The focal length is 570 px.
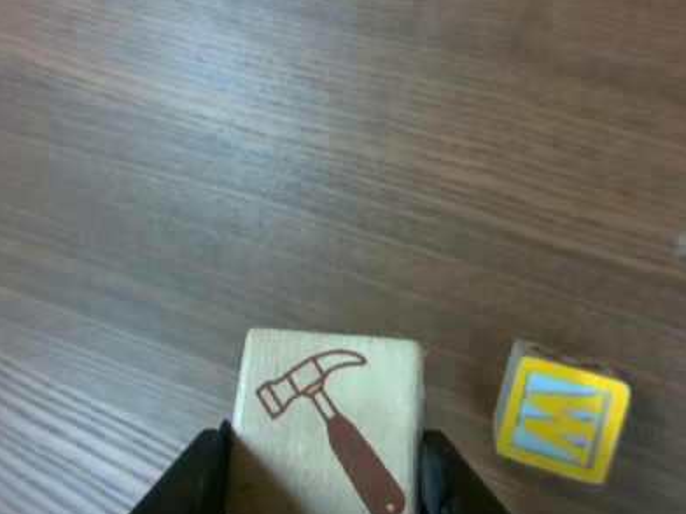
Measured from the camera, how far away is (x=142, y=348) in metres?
0.227

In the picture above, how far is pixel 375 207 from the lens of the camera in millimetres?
204

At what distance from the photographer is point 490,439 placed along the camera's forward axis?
19.6 centimetres

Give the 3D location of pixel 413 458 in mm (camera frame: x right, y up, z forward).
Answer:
(11, -31, 87)

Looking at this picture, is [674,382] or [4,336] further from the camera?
[4,336]

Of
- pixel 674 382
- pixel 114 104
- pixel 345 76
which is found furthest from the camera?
pixel 114 104

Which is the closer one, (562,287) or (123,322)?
(562,287)

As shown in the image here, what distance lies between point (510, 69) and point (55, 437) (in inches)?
9.17

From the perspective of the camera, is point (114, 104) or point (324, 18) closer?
point (324, 18)

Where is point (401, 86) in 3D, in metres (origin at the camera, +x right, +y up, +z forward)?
(0.021, 0.061, 0.201)

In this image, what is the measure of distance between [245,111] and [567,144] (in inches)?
4.56

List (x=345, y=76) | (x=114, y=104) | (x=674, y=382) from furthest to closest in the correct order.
(x=114, y=104), (x=345, y=76), (x=674, y=382)

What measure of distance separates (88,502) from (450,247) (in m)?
0.183

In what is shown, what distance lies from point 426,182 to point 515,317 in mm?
55

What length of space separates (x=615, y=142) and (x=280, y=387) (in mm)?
148

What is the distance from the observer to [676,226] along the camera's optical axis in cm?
18.2

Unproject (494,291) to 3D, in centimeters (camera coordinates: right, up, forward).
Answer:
(5.1, -1.2, 19.5)

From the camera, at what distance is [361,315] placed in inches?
8.11

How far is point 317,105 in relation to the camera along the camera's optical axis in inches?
8.21

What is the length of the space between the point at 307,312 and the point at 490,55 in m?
0.111

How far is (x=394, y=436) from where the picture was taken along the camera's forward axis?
88 mm

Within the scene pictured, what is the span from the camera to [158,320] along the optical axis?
225mm

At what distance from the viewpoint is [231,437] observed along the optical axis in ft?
0.294
